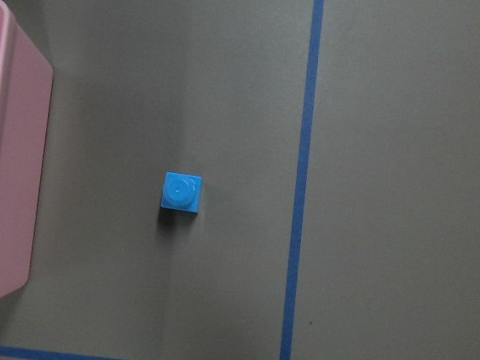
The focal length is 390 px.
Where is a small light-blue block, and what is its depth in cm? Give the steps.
Location: (182, 188)
Edges: (179, 210), (184, 174)
Size in pixels = √((184 − 179)² + (210 − 174)²) = 36 px
Physical size ≈ 3.1 cm
Distance from the camera = focal length × physical size / size in pixels = 390 × 3.1 / 36 = 33.6 cm
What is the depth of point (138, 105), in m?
0.389
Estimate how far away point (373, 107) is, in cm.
38.0
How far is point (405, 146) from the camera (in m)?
0.376
